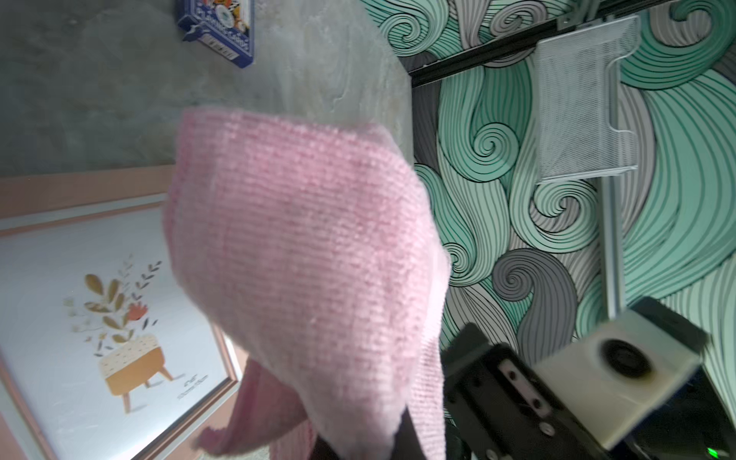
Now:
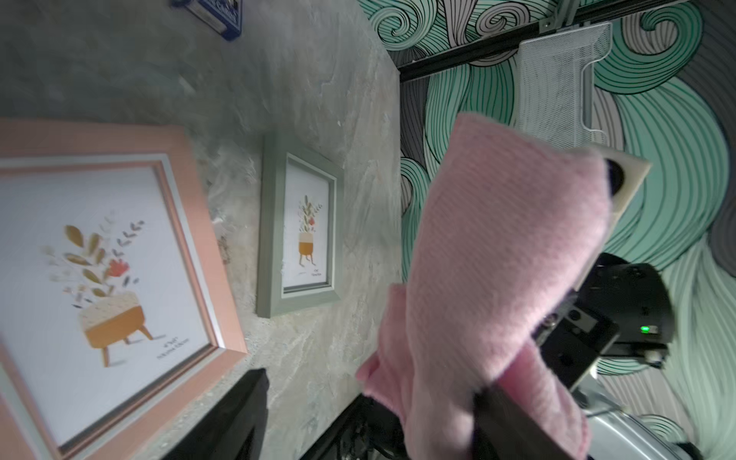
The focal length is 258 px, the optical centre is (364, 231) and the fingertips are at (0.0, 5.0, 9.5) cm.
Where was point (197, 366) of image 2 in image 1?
[217, 402]
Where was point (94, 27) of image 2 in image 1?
[110, 71]
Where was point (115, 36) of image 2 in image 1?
[130, 77]
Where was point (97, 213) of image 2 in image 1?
[115, 259]
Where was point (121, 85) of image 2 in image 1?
[136, 125]
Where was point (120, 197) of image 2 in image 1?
[136, 240]
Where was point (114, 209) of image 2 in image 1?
[132, 253]
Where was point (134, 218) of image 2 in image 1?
[151, 259]
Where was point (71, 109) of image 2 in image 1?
[89, 155]
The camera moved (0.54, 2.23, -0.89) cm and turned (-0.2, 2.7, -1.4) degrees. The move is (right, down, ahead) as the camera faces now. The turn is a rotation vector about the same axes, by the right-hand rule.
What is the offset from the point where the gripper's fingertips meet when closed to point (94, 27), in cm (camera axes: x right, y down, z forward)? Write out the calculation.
Match in image 1: (110, 71)
Lens distortion: small, but non-square pixels can throw off triangulation
Depth by eye: about 16.8 cm
Right of the camera: about -17.6 cm
Down from the camera: about -12.5 cm
Offset = (right, down, depth) - fingertips = (-17.6, -12.5, 16.8) - (0.0, 5.0, 9.5) = (-17.6, -17.5, 7.3) cm
Between the fingers? no
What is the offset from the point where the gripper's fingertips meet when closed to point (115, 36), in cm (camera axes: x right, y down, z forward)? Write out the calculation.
Match in image 1: (130, 77)
Lens distortion: small, but non-square pixels can throw off triangulation
Depth by eye: about 17.7 cm
Right of the camera: about -17.1 cm
Down from the camera: about -12.6 cm
Offset = (right, down, depth) - fingertips = (-17.1, -12.6, 17.7) - (0.0, 5.0, 9.5) = (-17.1, -17.6, 8.2) cm
Between the fingers? no
